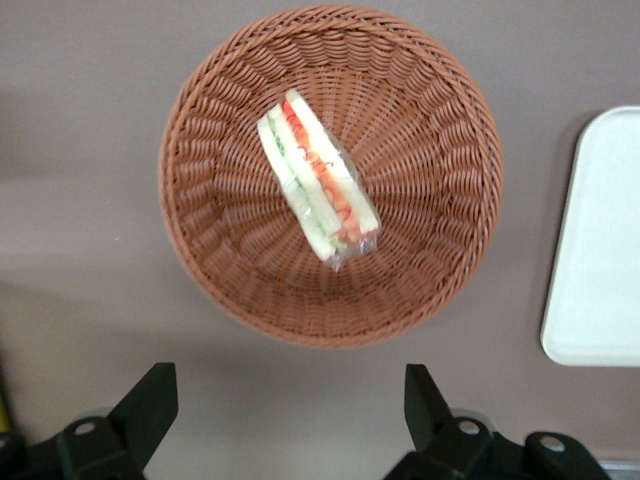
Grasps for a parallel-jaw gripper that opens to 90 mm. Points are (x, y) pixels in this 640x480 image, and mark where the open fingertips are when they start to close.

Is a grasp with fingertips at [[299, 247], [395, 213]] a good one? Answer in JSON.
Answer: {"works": true}

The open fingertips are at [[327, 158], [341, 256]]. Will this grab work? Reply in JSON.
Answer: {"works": false, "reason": "slips"}

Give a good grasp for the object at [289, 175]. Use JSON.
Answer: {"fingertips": [[281, 229], [379, 168]]}

